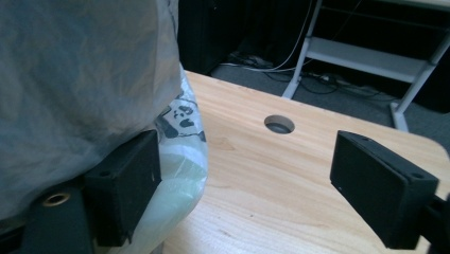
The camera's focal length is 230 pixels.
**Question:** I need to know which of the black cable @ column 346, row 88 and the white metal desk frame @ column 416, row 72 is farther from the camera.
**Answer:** The black cable.

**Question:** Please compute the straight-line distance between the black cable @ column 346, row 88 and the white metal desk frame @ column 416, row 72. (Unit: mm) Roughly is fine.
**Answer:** 448 millimeters.

